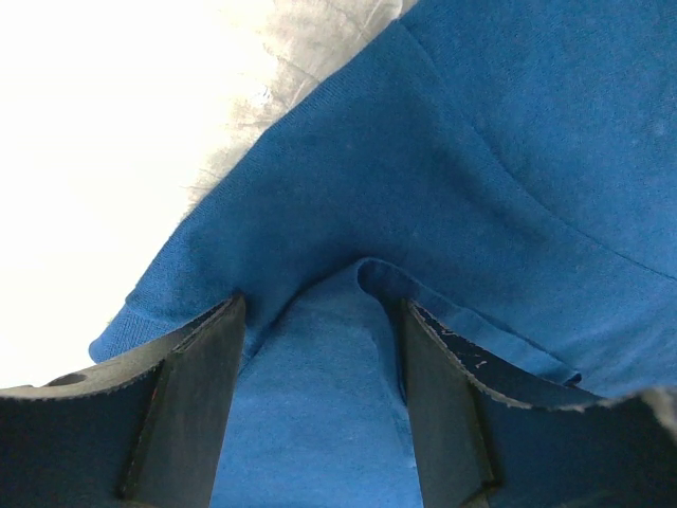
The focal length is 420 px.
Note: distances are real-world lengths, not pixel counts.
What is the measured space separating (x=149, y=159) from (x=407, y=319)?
0.298 ft

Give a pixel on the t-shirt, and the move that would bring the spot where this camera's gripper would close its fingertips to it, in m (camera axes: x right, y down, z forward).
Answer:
(317, 402), offset (-0.002, 0.046, 0.031)

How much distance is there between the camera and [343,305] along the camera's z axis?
0.480ft

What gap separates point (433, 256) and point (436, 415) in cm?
6.3

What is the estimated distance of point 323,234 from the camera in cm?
13.4

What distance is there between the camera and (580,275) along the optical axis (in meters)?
0.153

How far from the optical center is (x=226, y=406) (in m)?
0.127

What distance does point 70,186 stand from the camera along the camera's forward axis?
122 millimetres

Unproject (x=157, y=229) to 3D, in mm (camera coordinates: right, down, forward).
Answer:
(-58, -9, 132)

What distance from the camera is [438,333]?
0.107 m

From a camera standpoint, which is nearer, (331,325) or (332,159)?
(332,159)

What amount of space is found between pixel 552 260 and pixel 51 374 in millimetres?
203

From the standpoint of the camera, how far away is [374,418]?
190mm

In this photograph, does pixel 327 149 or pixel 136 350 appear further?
pixel 327 149

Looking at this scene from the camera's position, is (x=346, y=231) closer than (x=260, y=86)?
No

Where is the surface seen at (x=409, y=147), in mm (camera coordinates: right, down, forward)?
(21, -32, 121)

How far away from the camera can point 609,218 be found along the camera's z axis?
0.457 ft
